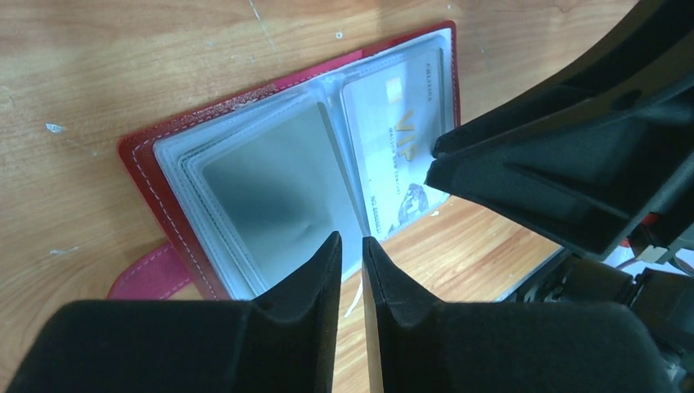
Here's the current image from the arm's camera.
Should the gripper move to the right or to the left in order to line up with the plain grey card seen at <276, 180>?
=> left
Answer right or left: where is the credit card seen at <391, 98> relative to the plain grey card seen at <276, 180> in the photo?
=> right
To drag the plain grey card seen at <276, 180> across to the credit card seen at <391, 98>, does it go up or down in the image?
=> up
